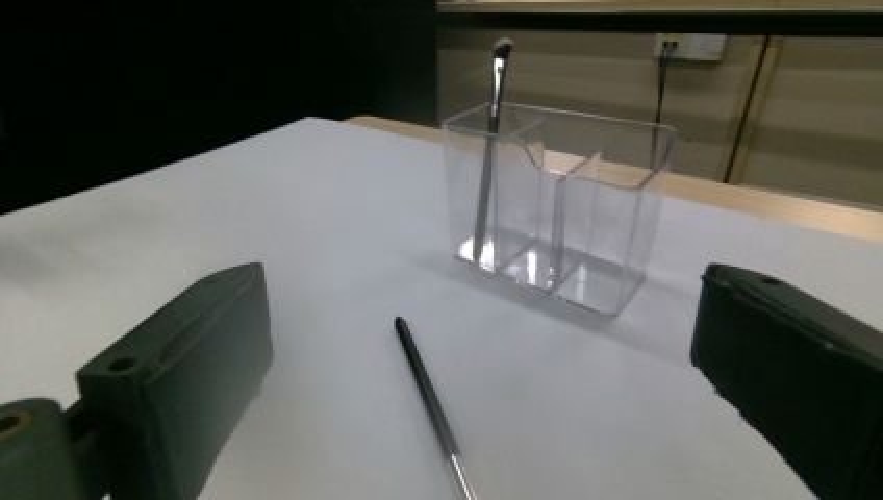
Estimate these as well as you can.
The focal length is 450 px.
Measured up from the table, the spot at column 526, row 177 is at 78 mm.
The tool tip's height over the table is 118 mm.
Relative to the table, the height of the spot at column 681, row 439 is 0 mm.
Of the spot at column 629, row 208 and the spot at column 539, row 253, the spot at column 629, row 208 is higher.
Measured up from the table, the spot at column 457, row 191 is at 55 mm.
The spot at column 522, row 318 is 0 mm above the table.
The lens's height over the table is 183 mm.
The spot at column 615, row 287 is 23 mm above the table.
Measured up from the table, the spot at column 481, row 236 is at 27 mm.
